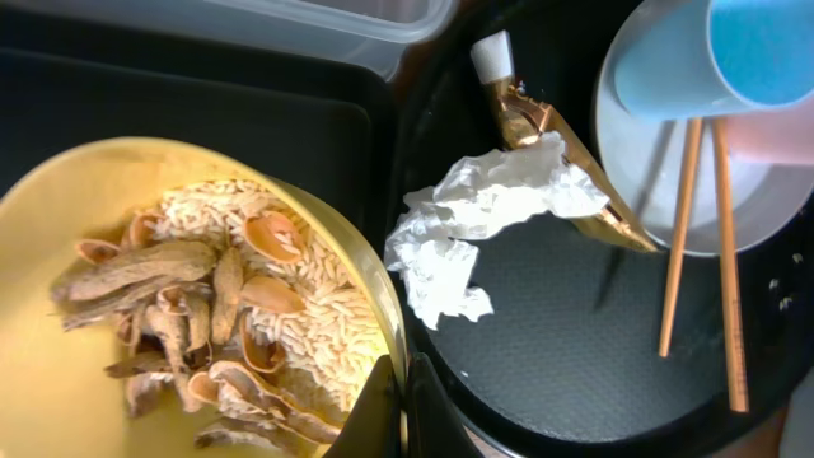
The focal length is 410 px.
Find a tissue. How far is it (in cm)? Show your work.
Location: (499, 188)
Edges: (406, 286), (565, 164)
Size in the image = sqrt((565 - 406)^2 + (286 - 164)^2) = 200 px
Physical size: about 11.2 cm
Distance = focal length * physical size / size in the image = 410 * 11.2 / 200 = 23.0 cm
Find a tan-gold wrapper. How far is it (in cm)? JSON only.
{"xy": [527, 118], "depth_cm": 24.8}
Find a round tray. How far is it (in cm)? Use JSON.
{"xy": [564, 387], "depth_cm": 29.2}
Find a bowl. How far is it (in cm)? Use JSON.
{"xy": [74, 199], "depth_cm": 11.2}
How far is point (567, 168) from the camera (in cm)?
22.8
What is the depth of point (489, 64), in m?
0.24
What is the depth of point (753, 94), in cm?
20.7
